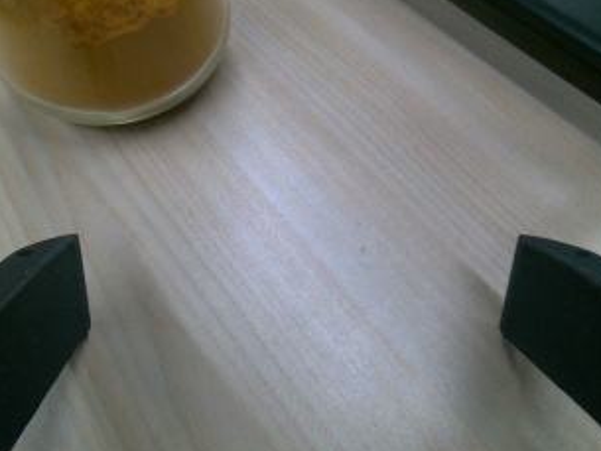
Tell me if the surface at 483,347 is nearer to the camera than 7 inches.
Yep.
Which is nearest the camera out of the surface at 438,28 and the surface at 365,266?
The surface at 365,266, it seems.
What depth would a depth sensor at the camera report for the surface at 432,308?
It's 4.6 inches away.
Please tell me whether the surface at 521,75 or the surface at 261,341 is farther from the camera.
My answer is the surface at 521,75.
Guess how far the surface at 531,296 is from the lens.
3.4 inches.
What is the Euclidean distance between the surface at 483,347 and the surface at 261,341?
That's roughly 2.2 inches.
